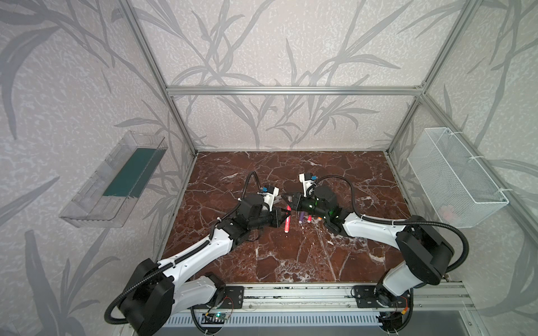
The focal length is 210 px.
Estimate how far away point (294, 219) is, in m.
0.955
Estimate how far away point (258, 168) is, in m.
1.156
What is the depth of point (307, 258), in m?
0.843
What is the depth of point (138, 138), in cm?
79.9
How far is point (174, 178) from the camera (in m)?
1.080
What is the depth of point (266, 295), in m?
0.767
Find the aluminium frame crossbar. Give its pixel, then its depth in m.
(173, 91), 0.955 m
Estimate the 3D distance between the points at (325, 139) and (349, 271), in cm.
71.6
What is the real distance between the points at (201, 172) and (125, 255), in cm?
50.7
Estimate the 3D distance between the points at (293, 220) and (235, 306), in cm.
39.5
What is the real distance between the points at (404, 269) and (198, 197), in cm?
90.0
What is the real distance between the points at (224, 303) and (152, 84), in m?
0.933
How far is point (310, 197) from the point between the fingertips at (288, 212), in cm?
10.9
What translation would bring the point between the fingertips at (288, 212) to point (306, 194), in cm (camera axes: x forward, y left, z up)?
-4.9, -6.5, 7.4
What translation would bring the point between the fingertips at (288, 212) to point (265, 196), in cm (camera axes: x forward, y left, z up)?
-6.5, 8.4, 7.0
